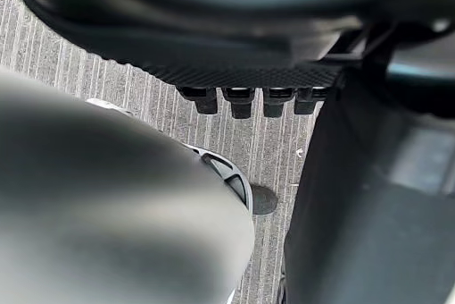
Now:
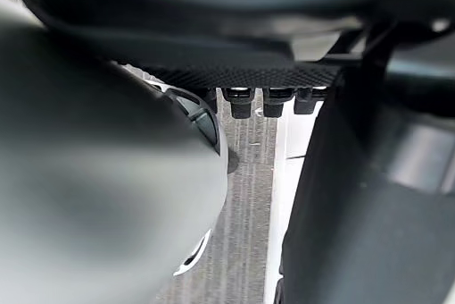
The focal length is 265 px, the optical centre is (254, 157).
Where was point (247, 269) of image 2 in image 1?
out of view
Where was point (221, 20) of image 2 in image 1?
on the gripper
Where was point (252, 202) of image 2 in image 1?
hidden
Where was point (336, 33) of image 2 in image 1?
on the gripper
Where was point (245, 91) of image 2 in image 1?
on the gripper
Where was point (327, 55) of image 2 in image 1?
on the gripper
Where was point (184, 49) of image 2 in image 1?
on the gripper
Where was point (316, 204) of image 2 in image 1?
on the gripper
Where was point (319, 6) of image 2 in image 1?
on the gripper
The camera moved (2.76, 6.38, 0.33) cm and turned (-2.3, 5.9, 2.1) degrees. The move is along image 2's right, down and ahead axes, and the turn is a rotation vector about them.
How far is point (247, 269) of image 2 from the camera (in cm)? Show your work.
Match in image 1: out of view, so can't triangulate
Estimated depth: about 57.9 cm
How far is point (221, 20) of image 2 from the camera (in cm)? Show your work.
Match in image 1: it moves with the camera, so can't triangulate
Estimated depth: about 4.8 cm
